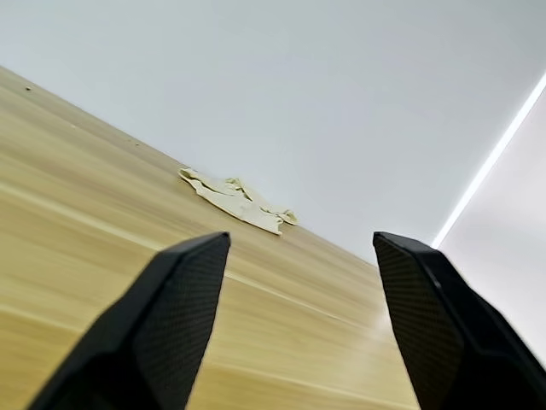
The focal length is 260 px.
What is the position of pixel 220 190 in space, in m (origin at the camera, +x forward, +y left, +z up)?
(0.542, 0.119, 0.059)

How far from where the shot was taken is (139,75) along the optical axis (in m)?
0.493

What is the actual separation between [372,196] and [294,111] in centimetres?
31.3

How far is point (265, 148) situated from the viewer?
1.940 feet

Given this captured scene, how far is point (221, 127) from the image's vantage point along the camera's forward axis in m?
0.556

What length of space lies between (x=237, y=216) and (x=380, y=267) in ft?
1.396

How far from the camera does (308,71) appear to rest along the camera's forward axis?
1.829 feet

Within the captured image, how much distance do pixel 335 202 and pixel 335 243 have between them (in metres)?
0.119

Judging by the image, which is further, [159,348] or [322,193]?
[322,193]

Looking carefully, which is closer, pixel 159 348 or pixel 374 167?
pixel 159 348

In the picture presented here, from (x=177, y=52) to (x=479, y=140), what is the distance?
31.89 inches

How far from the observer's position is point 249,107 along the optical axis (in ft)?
1.820

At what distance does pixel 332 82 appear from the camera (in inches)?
22.72

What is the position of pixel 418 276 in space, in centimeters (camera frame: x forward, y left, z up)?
(6.7, -3.6, -1.5)

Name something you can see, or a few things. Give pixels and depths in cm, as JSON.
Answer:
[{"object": "pale yellow cloth", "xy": [239, 198], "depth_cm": 56.4}]

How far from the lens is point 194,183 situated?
510 millimetres

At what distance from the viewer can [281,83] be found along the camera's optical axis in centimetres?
55.3
